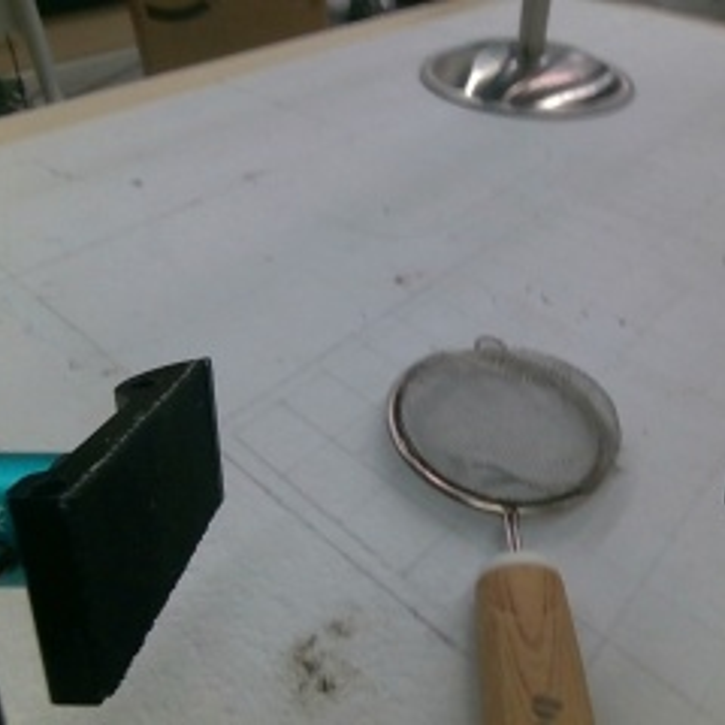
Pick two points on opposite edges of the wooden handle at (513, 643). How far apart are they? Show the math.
Physical size ≈ 2.1 cm
Edge pixels: (478, 646), (574, 638)
Apparent size = √((574 - 478)² + (646 - 638)²) = 96 px
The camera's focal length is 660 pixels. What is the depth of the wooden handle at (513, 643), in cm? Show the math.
Depth = focal length · physical size / apparent size = 660 · 2.1 / 96 = 14.4 cm
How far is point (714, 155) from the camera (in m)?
0.375
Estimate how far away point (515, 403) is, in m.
0.220
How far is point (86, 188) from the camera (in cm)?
32.4
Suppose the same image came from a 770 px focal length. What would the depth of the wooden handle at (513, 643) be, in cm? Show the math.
Depth = focal length · physical size / apparent size = 770 · 2.1 / 96 = 16.8 cm
